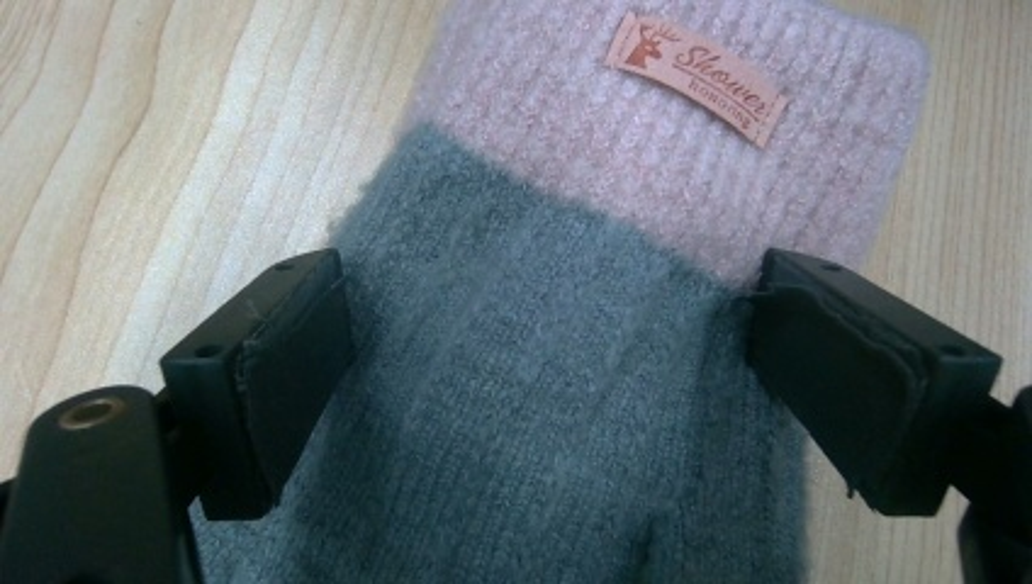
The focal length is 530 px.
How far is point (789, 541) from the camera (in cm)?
9.4
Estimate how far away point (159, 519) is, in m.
0.045
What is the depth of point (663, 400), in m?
0.093
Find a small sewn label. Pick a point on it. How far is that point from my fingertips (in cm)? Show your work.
Where the fingertips would meet: at (539, 269), depth: about 10.8 cm
Small sewn label: at (697, 76), depth: about 10.5 cm
Ahead = object depth - fingertip depth = 10.5 - 10.8 = -0.3 cm
Right of the fingertips: about 3.1 cm
Down from the fingertips: about -3.8 cm
Distance = sqrt(ahead^2 + right^2 + down^2) = sqrt((-0.3)^2 + 3.1^2 + (-3.8)^2) = 4.9 cm
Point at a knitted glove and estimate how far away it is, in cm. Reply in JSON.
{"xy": [570, 400], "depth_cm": 9.2}
